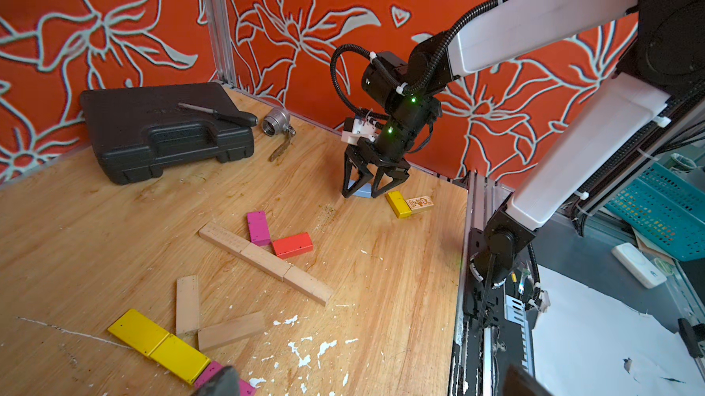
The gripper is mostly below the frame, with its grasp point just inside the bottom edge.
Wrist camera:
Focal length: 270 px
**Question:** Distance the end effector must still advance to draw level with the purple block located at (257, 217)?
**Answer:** approximately 34.9 centimeters

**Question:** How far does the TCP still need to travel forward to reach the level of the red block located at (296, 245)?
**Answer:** approximately 31.6 centimeters

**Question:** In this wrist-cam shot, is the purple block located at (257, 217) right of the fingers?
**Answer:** no

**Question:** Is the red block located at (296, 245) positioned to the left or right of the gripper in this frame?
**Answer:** left

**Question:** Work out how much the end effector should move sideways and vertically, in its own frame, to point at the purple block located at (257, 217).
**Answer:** left: 19.4 centimeters, then down: 10.1 centimeters

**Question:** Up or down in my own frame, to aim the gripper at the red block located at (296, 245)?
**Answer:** down

